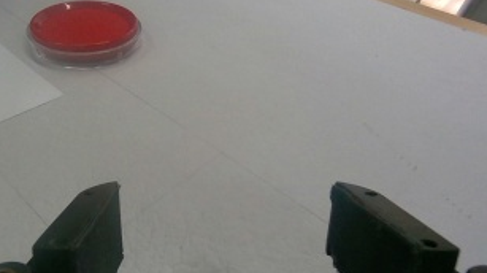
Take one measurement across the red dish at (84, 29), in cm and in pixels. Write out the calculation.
True size ≈ 7.4 cm
Edges: (29, 32), (138, 32)
Size in pixels = 138 − 29 = 109 px
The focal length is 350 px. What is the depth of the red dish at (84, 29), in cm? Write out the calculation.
Distance from the camera = focal length × true size ÷ size in pixels = 350 × 7.4 ÷ 109 = 23.8 cm
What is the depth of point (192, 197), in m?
0.17
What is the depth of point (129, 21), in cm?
25.4
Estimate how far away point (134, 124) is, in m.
0.20
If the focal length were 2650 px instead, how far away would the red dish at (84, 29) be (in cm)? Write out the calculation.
Distance from the camera = focal length × true size ÷ size in pixels = 2650 × 7.4 ÷ 109 = 179.9 cm
